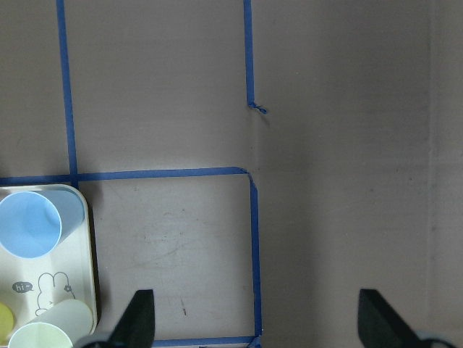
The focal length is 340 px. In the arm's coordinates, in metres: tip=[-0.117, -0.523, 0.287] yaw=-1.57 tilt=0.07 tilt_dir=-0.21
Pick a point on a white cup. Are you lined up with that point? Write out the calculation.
White cup: pixel (52, 333)
Going straight down, the gripper lands at: (241, 207)
Gap right in the picture ≈ -0.263 m
Gap up in the picture ≈ -0.170 m
Picture right, in the arm's axes = (cos(yaw), sin(yaw)) = (cos(-1.57), sin(-1.57)) = (0.001, -1.000)
Picture up, in the arm's axes = (-sin(yaw), cos(yaw)) = (1.000, 0.001)
Move = gap right × picture right + gap up × picture up = -0.263 × (0.001, -1.000) + (-0.170) × (1.000, 0.001) = (-0.170, 0.263) m
Goal = tip + move = (-0.117, -0.523) + (-0.170, 0.263) = (-0.287, -0.260) m
Length of the move = √((-0.170)² + 0.263²) = 0.313 m
Lined up (within 0.02 m)? 0.313 ≥ 0.02, so no
